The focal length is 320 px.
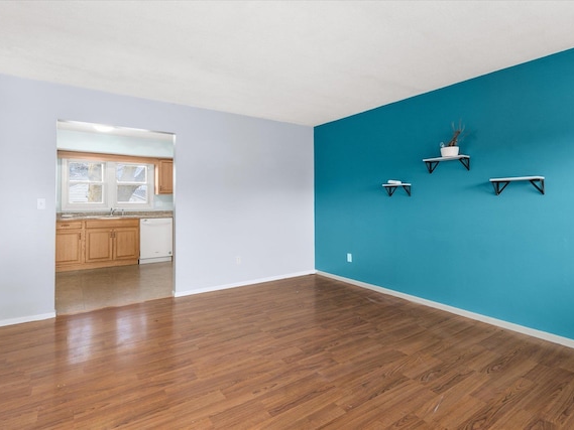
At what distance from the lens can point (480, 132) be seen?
127 inches

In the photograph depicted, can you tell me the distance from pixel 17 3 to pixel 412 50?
112 inches

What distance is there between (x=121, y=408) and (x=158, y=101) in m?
3.31

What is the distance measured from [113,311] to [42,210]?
1.29 meters

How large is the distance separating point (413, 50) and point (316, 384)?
269 cm

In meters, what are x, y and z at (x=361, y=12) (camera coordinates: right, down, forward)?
(0.49, -1.35, 2.11)

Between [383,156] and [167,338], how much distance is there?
3.32m

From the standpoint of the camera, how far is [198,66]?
2.93 metres

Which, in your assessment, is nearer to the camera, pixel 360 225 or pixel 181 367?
pixel 181 367

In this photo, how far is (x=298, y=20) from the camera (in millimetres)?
2198

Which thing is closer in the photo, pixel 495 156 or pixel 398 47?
pixel 398 47

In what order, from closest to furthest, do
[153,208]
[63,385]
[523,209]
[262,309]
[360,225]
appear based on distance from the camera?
[63,385]
[523,209]
[262,309]
[360,225]
[153,208]

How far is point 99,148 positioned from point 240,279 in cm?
391

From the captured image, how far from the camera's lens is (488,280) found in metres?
3.21

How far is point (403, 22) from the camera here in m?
2.24

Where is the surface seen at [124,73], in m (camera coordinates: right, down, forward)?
(-1.58, -1.38, 3.03)

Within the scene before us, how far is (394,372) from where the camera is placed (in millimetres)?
2274

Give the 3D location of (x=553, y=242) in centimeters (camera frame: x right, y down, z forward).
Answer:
(230, 24, 279)

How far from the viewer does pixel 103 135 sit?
5.99 meters

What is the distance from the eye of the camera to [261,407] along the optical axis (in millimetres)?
1870

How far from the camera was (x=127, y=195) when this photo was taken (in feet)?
21.8

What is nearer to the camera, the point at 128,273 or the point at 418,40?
the point at 418,40

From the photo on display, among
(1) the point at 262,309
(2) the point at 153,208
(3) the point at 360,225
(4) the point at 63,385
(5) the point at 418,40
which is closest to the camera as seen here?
(4) the point at 63,385
